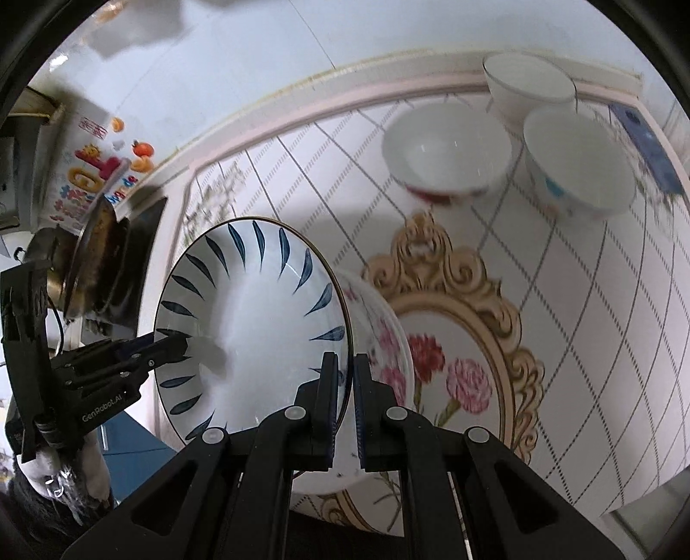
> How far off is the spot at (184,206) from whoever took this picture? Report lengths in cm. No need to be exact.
about 42 centimeters
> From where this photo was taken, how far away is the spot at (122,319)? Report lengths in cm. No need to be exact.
about 44 centimeters
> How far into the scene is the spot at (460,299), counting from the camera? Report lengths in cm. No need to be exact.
about 21 centimeters
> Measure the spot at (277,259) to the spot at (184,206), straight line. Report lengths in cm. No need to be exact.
about 39 centimeters
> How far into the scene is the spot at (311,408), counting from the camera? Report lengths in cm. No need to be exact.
about 8 centimeters
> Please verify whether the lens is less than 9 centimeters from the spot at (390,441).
yes
